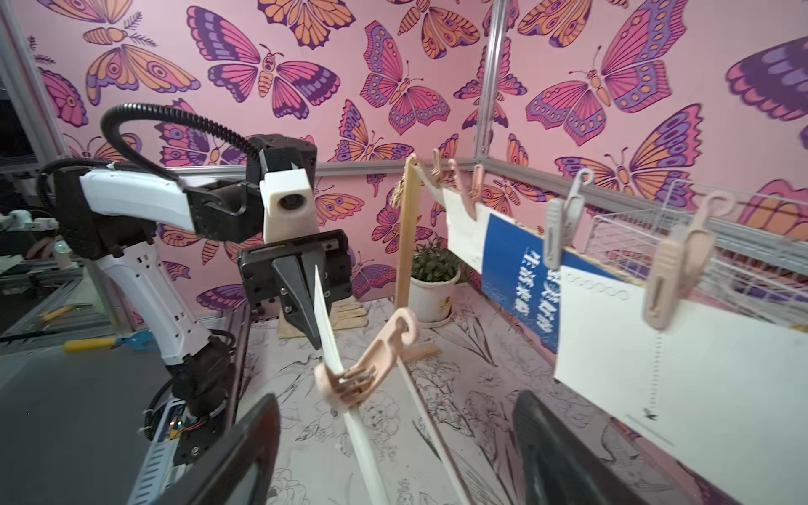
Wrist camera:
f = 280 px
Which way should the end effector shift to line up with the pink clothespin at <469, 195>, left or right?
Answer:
For the pink clothespin at <469, 195>, it's right.
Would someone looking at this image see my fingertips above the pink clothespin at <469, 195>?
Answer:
No.
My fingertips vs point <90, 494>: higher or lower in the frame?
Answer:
The fingertips are higher in the frame.
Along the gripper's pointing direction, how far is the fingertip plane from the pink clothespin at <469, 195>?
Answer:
Looks like 259 millimeters.
